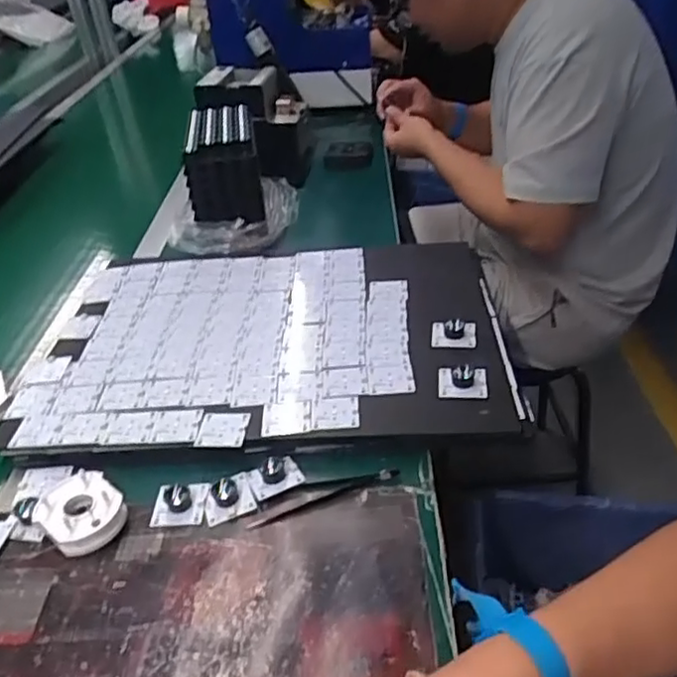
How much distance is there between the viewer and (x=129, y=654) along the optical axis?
45.3 cm

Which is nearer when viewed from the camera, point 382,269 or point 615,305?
point 382,269

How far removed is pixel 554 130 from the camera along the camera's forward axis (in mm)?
874

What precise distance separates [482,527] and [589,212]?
1.733 ft

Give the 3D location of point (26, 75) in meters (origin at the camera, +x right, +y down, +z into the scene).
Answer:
(-1.158, -0.974, 2.439)

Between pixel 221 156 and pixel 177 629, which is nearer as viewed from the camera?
pixel 177 629

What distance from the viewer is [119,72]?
2.268 metres

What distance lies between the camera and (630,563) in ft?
1.333

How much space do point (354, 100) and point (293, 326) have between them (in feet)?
3.106

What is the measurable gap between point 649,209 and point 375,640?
0.816 meters

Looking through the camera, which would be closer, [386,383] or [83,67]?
[386,383]

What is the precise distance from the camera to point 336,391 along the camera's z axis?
62.5 cm

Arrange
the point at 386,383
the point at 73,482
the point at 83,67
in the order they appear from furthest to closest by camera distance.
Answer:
the point at 83,67, the point at 386,383, the point at 73,482

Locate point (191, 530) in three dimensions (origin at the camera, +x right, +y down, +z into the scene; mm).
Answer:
(-121, 158, 535)

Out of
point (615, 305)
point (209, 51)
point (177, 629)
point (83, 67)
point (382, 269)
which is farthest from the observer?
point (83, 67)

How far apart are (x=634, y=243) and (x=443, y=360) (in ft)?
1.758

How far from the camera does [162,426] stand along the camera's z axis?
0.600m

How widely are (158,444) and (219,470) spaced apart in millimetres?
60

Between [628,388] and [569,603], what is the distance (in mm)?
1096

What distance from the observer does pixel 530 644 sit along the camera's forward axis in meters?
0.352

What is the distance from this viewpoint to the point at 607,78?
2.802 feet

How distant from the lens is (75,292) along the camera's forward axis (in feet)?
2.965

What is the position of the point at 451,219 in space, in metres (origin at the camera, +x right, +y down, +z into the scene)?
(0.235, -0.247, 1.364)
